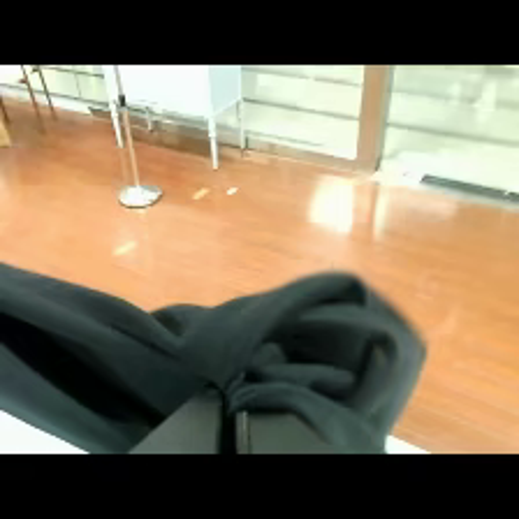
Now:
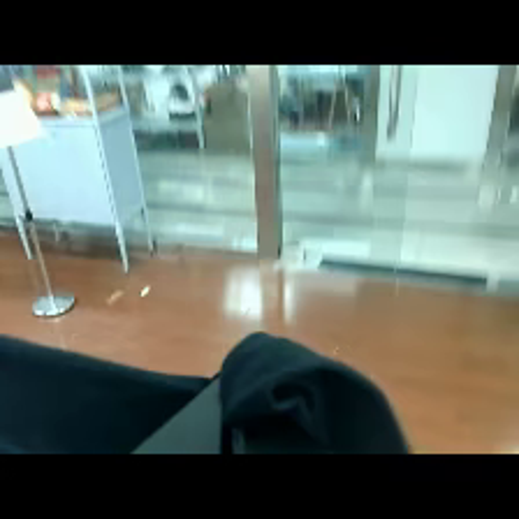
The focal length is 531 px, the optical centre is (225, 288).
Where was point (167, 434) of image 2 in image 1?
on the gripper
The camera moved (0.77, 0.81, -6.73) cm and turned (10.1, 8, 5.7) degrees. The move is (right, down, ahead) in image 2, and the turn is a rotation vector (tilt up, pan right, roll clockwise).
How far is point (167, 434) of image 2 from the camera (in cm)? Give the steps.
In image 1: it moves with the camera, so can't triangulate
Estimated depth ≈ 14.1 cm
